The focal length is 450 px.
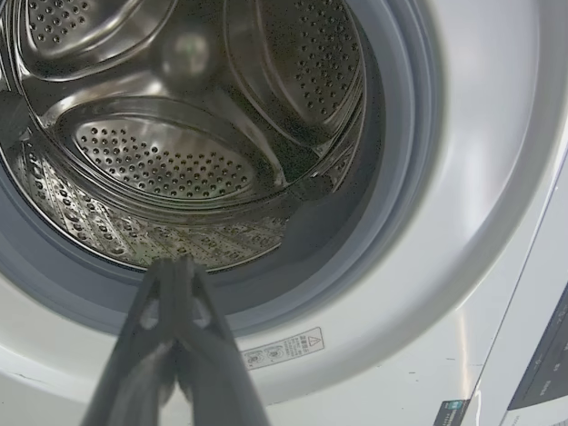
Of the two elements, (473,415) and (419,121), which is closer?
(419,121)

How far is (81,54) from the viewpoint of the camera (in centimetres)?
60.9

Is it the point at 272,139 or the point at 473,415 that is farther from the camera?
the point at 272,139

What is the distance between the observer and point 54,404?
381mm

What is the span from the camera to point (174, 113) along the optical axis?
2.212 feet

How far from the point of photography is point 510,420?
1.516 feet

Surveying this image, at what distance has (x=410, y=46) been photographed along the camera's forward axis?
292mm

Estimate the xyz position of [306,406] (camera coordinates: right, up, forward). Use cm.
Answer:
(2.1, -17.8, 41.4)

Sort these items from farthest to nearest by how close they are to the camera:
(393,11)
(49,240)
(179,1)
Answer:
(179,1) → (49,240) → (393,11)

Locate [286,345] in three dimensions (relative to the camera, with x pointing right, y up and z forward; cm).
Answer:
(0.2, -11.9, 40.2)

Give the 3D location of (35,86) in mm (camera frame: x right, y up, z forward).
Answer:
(-364, 191, 617)

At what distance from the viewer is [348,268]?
0.363 meters

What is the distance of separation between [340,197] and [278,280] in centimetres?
8.6

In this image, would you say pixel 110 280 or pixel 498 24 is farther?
pixel 110 280

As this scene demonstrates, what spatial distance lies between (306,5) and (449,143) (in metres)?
0.380

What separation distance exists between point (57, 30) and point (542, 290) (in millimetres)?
637

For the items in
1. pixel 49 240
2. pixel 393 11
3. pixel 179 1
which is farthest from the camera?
pixel 179 1

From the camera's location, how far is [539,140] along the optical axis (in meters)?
0.319

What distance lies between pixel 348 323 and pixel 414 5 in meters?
0.240

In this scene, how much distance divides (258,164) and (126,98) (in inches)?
9.11

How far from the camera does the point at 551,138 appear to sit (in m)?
0.316

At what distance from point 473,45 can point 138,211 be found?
0.551m

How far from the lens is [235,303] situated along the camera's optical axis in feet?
1.267
